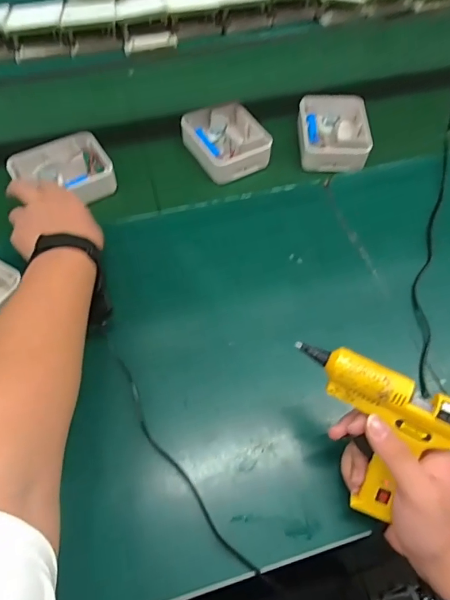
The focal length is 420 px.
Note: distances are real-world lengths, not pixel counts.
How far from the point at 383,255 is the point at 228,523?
0.377 metres

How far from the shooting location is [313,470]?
414 mm

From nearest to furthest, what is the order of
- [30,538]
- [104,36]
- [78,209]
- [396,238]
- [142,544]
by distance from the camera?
[30,538]
[142,544]
[78,209]
[396,238]
[104,36]

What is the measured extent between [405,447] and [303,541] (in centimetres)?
13.7

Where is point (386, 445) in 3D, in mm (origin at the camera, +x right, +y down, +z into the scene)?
(129, 117, 335)

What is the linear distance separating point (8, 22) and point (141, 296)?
667 millimetres

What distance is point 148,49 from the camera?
799mm

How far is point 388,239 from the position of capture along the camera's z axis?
1.847 feet

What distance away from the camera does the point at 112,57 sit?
0.796 metres

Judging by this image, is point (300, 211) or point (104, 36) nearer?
point (300, 211)

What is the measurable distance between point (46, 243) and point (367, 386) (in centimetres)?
33.2

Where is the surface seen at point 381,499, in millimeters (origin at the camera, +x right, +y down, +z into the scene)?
(135, 173, 360)

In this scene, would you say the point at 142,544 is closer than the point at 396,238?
Yes

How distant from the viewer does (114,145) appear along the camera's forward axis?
26.97 inches

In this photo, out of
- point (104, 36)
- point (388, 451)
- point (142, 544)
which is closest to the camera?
point (388, 451)

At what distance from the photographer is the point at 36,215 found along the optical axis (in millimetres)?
480

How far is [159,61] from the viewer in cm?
81.4

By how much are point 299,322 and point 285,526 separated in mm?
223

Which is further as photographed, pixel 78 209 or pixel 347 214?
pixel 347 214

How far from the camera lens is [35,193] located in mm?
499

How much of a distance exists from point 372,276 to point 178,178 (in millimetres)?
329

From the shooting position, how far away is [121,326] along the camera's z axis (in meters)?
0.459

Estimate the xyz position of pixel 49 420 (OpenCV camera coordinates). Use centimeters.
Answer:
(-12.5, 8.6, 29.7)
